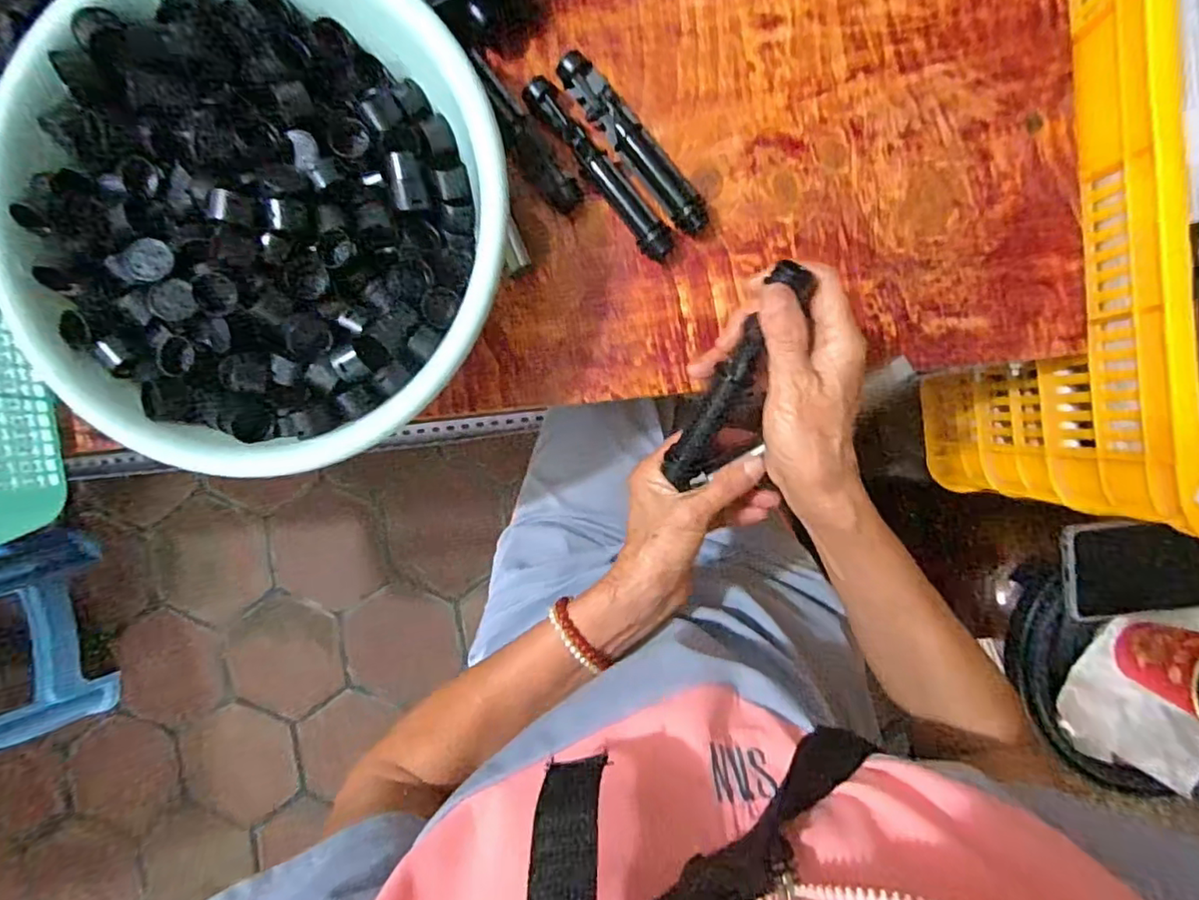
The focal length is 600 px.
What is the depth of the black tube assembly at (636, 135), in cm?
40.8
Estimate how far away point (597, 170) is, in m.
0.404
